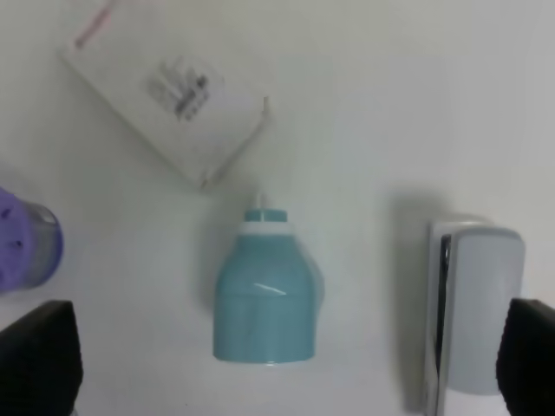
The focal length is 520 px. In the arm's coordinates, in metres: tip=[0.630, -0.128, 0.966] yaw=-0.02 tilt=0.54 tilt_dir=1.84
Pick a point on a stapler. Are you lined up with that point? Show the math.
Stapler: at (477, 256)
Spot straight below the gripper: (342, 300)
Offset right in the image ≈ 0.072 m
Offset up in the image ≈ 0.025 m
Image right, in the arm's axes = (cos(yaw), sin(yaw)) = (cos(-0.02), sin(-0.02)) = (1.000, -0.020)
Image up, in the arm's axes = (-sin(yaw), cos(yaw)) = (0.020, 1.000)
Move = offset right × image right + offset up × image up = 0.072 × (1.000, -0.020) + 0.025 × (0.020, 1.000) = (0.072, 0.024) m
Goal = tip + move = (0.630, -0.128) + (0.072, 0.024) = (0.702, -0.104) m
Length of the move = √(0.072² + 0.024²) = 0.076 m
Lined up (within 0.02 m)? 0.076 ≥ 0.02, so no
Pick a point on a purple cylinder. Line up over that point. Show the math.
Purple cylinder: at (31, 238)
Spot straight below the gripper: (342, 300)
Offset right in the image ≈ -0.192 m
Offset up in the image ≈ 0.042 m
Image right, in the arm's axes = (cos(yaw), sin(yaw)) = (cos(-0.02), sin(-0.02)) = (1.000, -0.020)
Image up, in the arm's axes = (-sin(yaw), cos(yaw)) = (0.020, 1.000)
Move = offset right × image right + offset up × image up = -0.192 × (1.000, -0.020) + 0.042 × (0.020, 1.000) = (-0.191, 0.046) m
Goal = tip + move = (0.630, -0.128) + (-0.191, 0.046) = (0.439, -0.082) m
Length of the move = √((-0.191)² + 0.046²) = 0.196 m
Lined up already (within 0.02 m)? 0.196 ≥ 0.02, so no
